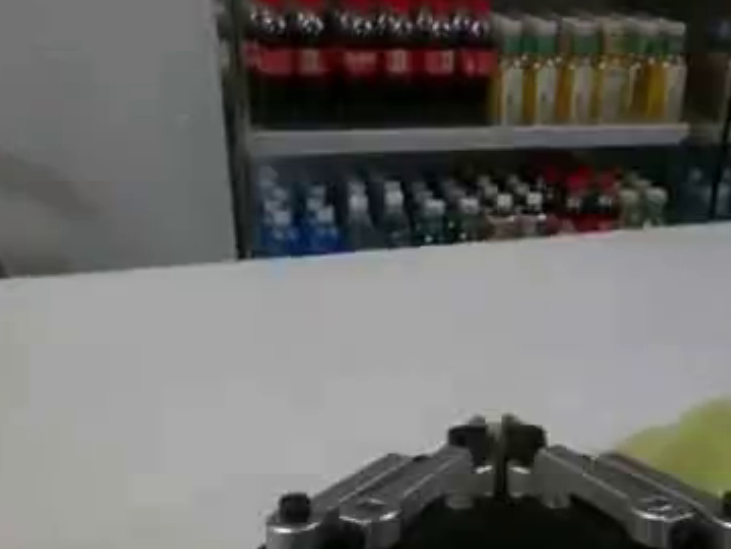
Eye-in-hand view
the depth at the surface at <313, 401>? Answer: 35 centimeters
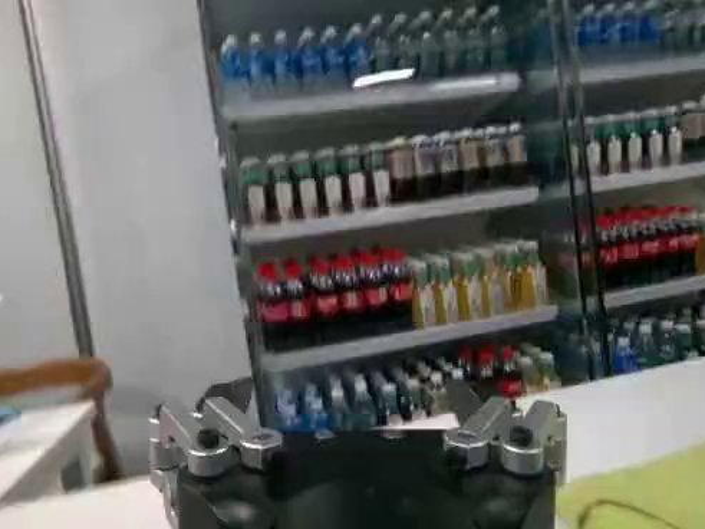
the depth at the shirt located at <694, 480>? Answer: 43 centimeters
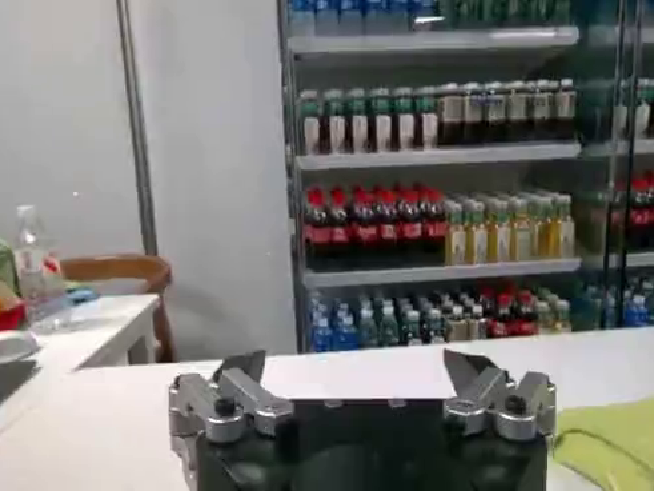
the depth at the surface at <143, 271>? Answer: 163 centimeters
